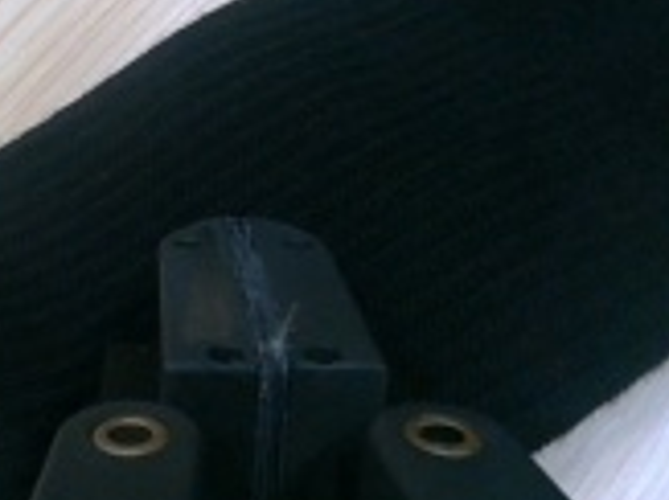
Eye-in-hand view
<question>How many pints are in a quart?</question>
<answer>There are two pints in a quart.</answer>
<question>Given the sock at <552, 100> and the point at <260, 276>, return the one farther from the camera.</question>
<answer>The sock at <552, 100></answer>
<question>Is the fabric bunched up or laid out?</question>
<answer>Laid out</answer>
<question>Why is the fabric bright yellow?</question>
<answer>The fabric isn't yellow; it's black or very dark.</answer>
<question>How far is the point at <666, 30> from where the picture was taken in centimetres? No need to be exact. Spell it out.</question>
<answer>Twelve centimetres</answer>
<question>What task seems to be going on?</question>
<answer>Handling a piece of fabric</answer>
